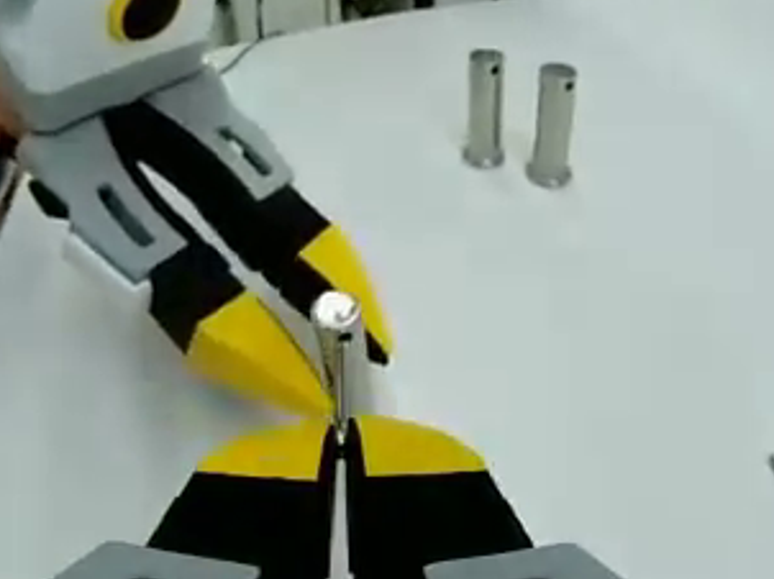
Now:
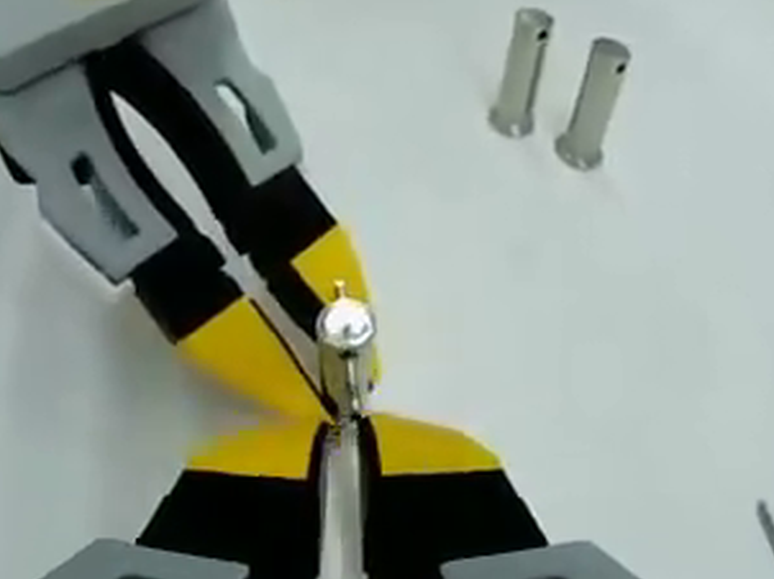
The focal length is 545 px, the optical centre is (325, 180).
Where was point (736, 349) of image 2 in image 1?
[722, 319]
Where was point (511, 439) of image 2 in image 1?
[507, 423]
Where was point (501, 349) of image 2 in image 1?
[489, 347]
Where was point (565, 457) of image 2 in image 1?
[561, 433]
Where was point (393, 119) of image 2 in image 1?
[375, 168]
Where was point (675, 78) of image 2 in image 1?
[639, 94]
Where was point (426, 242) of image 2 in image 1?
[412, 266]
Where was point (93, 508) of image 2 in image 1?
[124, 522]
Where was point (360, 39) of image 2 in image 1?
[340, 105]
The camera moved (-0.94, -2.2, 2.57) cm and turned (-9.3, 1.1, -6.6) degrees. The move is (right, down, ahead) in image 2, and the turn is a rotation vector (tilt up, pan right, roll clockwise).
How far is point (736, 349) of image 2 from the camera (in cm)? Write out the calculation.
In image 1: (722, 319)
Lens distortion: too large to triangulate
Depth ≈ 17.0 cm
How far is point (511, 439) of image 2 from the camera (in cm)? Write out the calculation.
In image 1: (507, 423)
Lens distortion: too large to triangulate
Depth ≈ 15.7 cm
